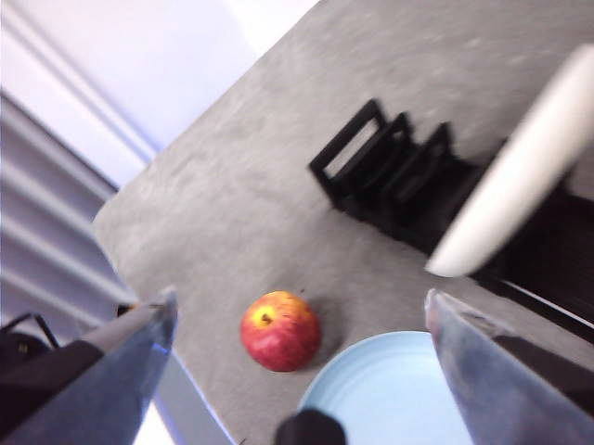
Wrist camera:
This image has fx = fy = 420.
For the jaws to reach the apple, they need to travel 2.1 cm left, 15.5 cm down and 19.9 cm forward.
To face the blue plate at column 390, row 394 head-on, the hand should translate 7.4 cm right and 19.6 cm down.
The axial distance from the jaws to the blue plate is 16.5 cm.
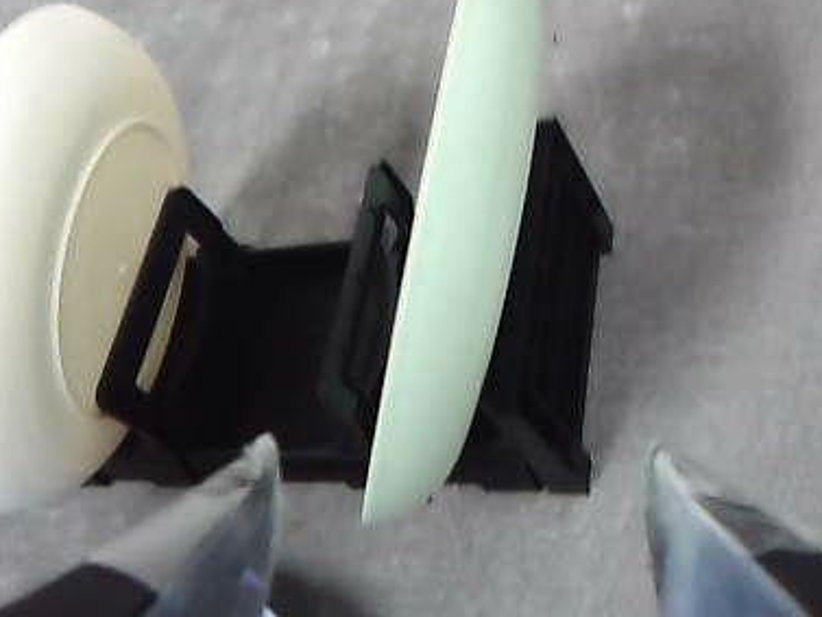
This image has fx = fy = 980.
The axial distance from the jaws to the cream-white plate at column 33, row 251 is 18.4 cm.
